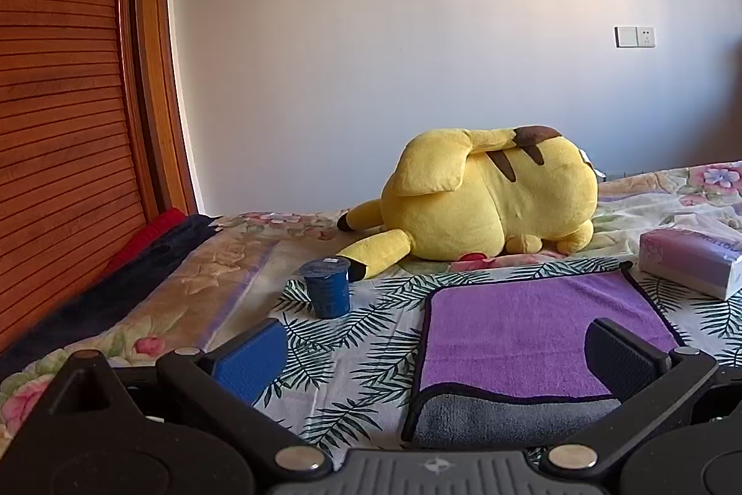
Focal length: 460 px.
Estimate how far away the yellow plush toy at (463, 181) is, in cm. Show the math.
Physical span ≈ 21.2 cm
Edge pixels: (457, 129), (472, 253)
Span in the image = sqrt((472 - 457)^2 + (253 - 129)^2) = 125 px
Depth = focal length * physical span / span in the image = 460 * 21.2 / 125 = 78.0 cm
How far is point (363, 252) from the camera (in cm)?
70.9
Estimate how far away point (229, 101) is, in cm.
174.8
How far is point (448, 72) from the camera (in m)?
1.701
